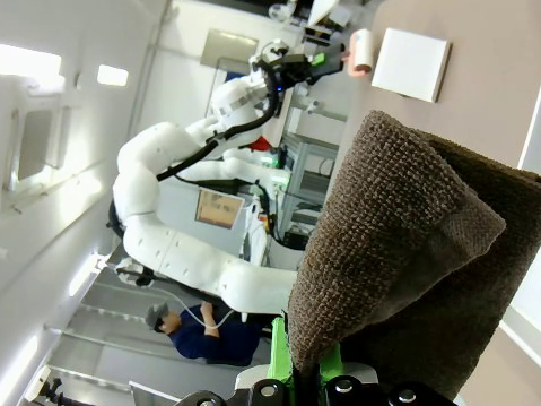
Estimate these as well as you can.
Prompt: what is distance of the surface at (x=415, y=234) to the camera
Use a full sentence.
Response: Looking through the camera, the surface at (x=415, y=234) is about 0.10 m away.

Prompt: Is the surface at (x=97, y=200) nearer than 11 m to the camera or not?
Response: Yes.

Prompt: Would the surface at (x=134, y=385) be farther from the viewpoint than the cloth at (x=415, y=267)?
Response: Yes.

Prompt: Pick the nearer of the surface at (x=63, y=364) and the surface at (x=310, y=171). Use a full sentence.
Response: Between the surface at (x=63, y=364) and the surface at (x=310, y=171), the one that comes first in depth is the surface at (x=310, y=171).

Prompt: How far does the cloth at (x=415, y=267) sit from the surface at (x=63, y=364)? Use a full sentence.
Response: A straight line from the surface at (x=63, y=364) to the cloth at (x=415, y=267) would be 4.13 m long.

